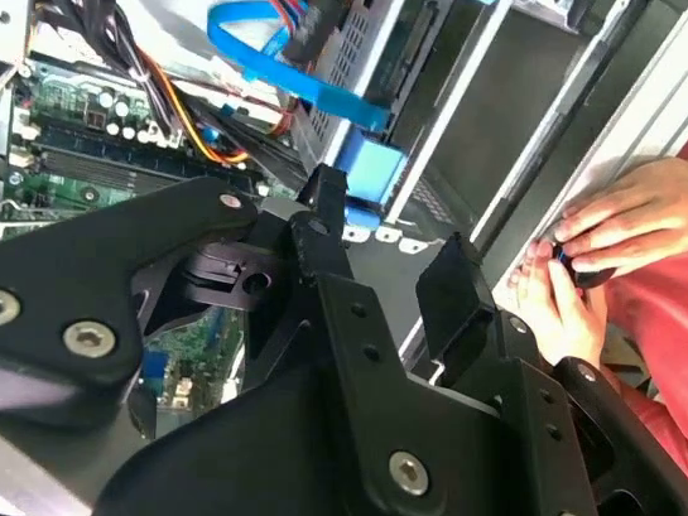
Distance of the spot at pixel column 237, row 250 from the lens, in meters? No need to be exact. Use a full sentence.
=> The depth of the spot at pixel column 237, row 250 is 0.11 meters.
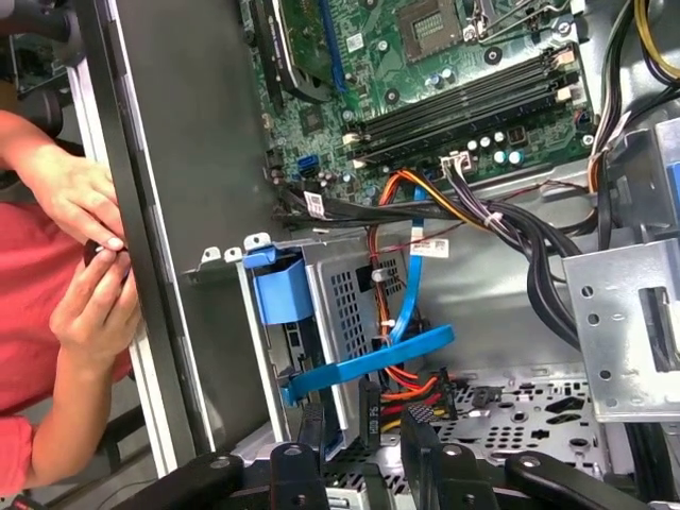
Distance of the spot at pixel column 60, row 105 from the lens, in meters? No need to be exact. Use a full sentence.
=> The depth of the spot at pixel column 60, row 105 is 0.69 meters.
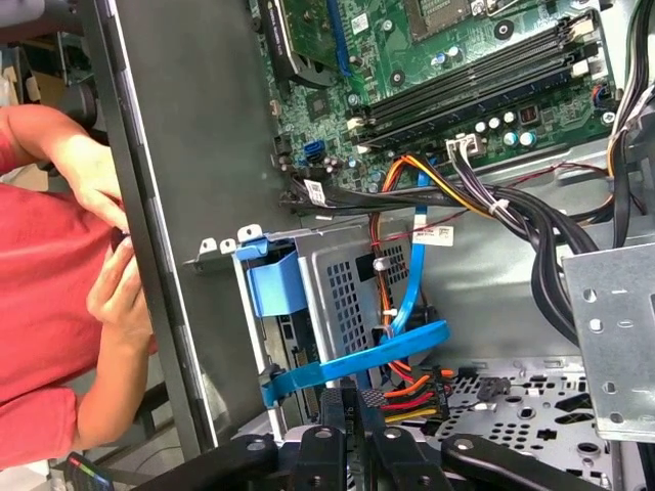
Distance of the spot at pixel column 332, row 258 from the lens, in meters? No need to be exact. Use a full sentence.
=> The depth of the spot at pixel column 332, row 258 is 0.23 meters.
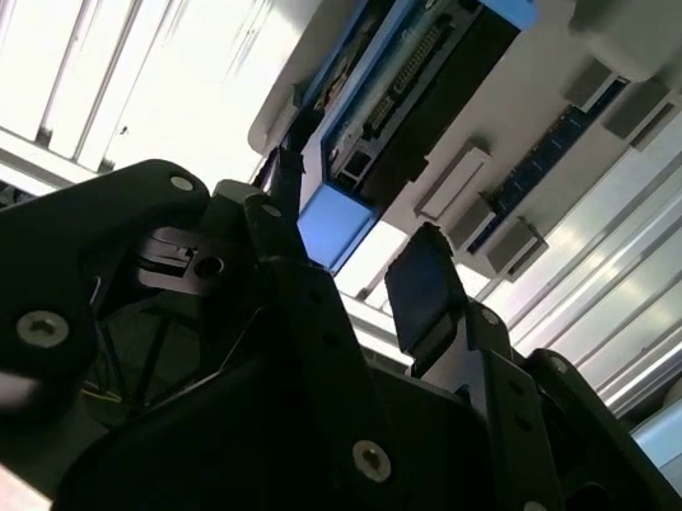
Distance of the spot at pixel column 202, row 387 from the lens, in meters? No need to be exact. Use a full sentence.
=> The depth of the spot at pixel column 202, row 387 is 0.07 meters.
